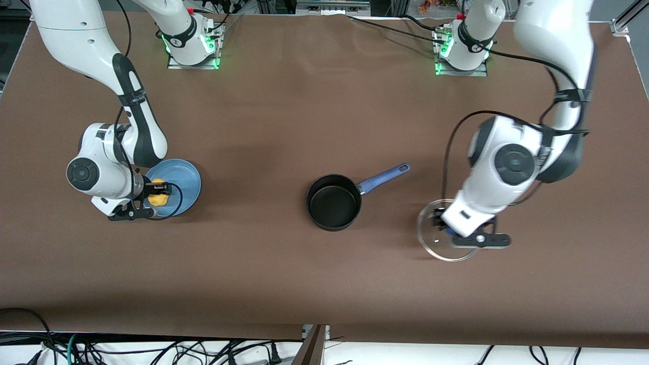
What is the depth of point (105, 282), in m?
1.008
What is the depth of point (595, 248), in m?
1.042
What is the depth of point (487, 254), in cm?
103.0
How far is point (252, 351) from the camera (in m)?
0.952
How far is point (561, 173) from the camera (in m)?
0.588
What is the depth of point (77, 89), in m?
1.229
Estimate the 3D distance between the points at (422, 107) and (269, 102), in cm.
55.5
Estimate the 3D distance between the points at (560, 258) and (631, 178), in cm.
40.9
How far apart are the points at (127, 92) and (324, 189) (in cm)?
61.6
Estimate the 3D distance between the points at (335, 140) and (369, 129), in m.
0.131
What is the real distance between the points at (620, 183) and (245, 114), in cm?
130.9
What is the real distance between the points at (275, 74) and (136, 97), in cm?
61.7
